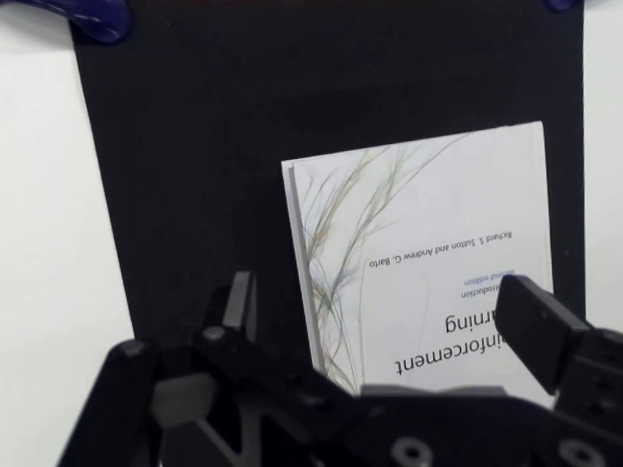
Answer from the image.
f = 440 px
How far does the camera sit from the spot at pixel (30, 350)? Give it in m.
0.279 metres
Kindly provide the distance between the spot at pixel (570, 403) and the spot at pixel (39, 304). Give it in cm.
29.3 centimetres
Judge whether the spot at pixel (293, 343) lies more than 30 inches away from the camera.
no
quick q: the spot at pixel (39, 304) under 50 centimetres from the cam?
yes
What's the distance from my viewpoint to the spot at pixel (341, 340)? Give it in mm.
296 millimetres
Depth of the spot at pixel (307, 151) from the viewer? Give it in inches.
12.3 inches
